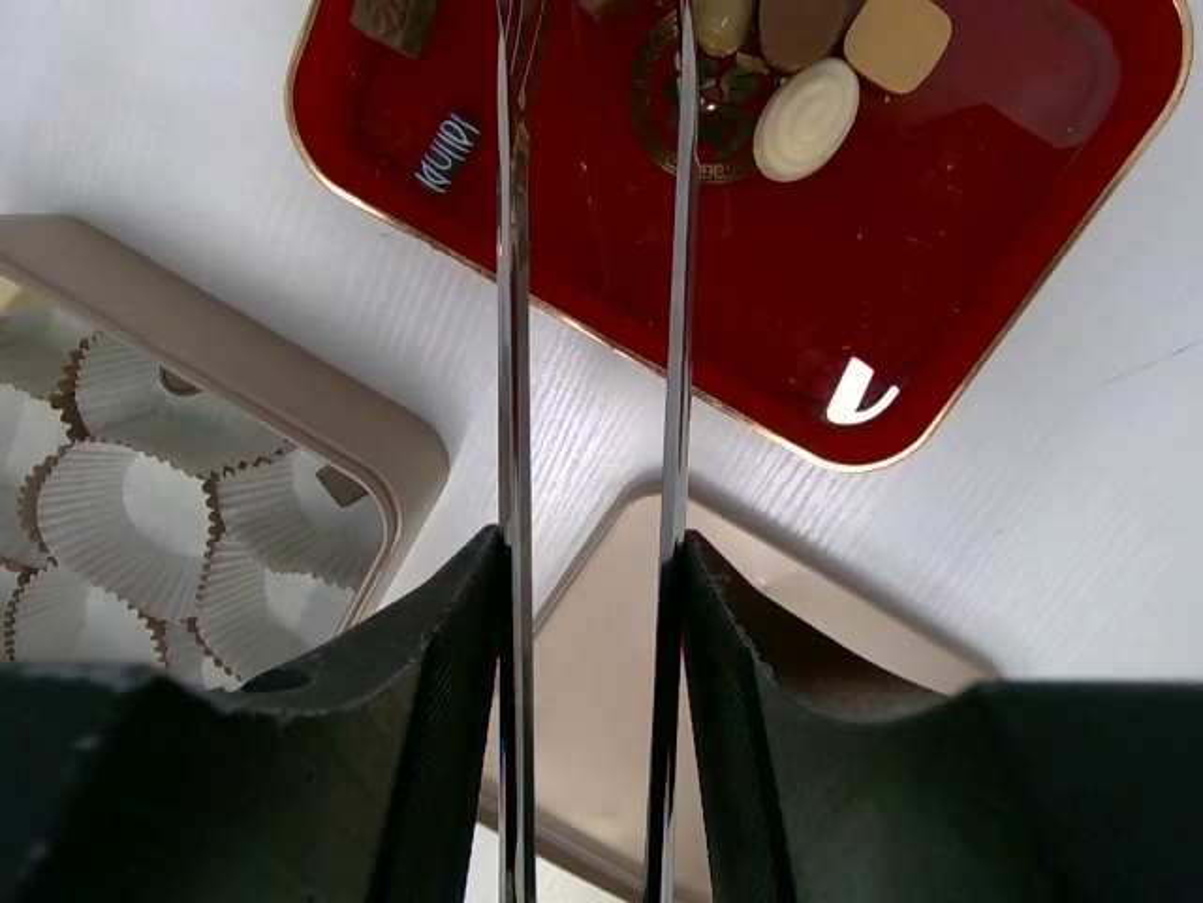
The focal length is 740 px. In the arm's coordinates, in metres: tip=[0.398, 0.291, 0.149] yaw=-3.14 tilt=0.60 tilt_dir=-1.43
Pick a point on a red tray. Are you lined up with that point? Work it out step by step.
Red tray: at (940, 245)
Spot straight below the gripper: (629, 403)
Offset right in the image ~ 0.104 m
Offset up in the image ~ 0.058 m
Image right, in the arm's axes = (cos(yaw), sin(yaw)) = (cos(-3.14), sin(-3.14)) = (-1.000, -0.002)
Image up, in the arm's axes = (-sin(yaw), cos(yaw)) = (0.002, -1.000)
Move = offset right * image right + offset up * image up = 0.104 * (-1.000, -0.002) + 0.058 * (0.002, -1.000) = (-0.104, -0.058) m
Goal = tip + move = (0.398, 0.291) + (-0.104, -0.058) = (0.294, 0.233) m
Distance to move = sqrt((-0.104)**2 + (-0.058)**2) = 0.119 m
Lined up (within 0.02 m)? 0.119 >= 0.02, so no
